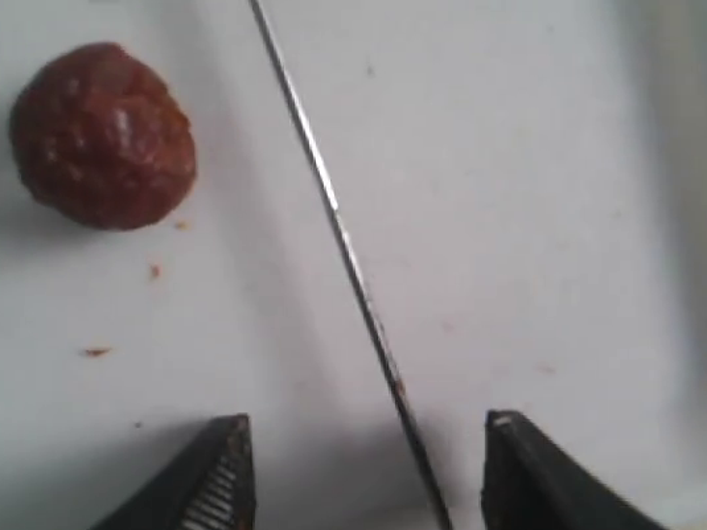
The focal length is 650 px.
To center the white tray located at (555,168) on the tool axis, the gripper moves 0.034 m right and 0.050 m up.
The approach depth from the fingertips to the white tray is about 0.019 m.
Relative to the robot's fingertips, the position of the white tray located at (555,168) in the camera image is higher.
